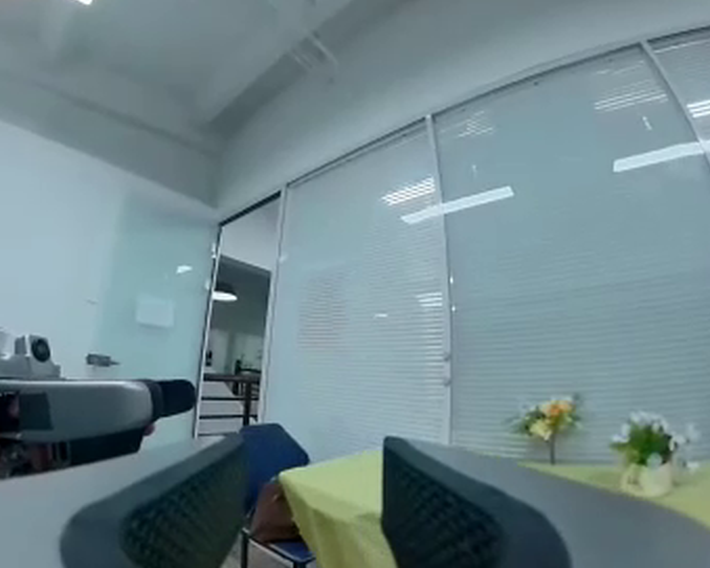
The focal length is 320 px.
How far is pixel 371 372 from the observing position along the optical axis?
1423mm

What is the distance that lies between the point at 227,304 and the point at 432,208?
1.984 metres

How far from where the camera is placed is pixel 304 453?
4.861 feet

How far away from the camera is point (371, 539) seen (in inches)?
23.57

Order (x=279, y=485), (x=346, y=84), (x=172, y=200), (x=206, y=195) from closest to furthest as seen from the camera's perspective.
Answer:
1. (x=279, y=485)
2. (x=346, y=84)
3. (x=172, y=200)
4. (x=206, y=195)

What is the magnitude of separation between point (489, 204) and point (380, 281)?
59.8 cm

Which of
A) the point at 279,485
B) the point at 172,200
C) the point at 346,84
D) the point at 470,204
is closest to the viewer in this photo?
the point at 279,485

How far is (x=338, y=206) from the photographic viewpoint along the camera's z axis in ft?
5.956

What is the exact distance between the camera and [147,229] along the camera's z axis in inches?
85.27

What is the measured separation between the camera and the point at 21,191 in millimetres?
1409

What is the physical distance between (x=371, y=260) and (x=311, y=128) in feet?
3.992

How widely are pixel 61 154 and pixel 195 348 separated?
1896 mm

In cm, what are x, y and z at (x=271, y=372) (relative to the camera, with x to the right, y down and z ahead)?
(-49.4, 53.3, 180.5)

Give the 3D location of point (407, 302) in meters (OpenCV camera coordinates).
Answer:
(0.233, 0.083, 1.405)

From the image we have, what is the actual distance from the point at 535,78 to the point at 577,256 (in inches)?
34.13

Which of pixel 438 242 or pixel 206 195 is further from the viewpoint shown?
pixel 206 195

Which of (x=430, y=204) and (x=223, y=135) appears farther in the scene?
(x=223, y=135)

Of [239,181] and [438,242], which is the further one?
[239,181]

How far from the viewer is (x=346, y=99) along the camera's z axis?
197.4 centimetres

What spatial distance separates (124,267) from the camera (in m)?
1.974

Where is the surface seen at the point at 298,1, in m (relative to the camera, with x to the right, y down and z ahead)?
(-0.326, -1.985, 1.734)

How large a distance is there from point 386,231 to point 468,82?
88.8 cm

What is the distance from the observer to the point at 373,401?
54.34 inches
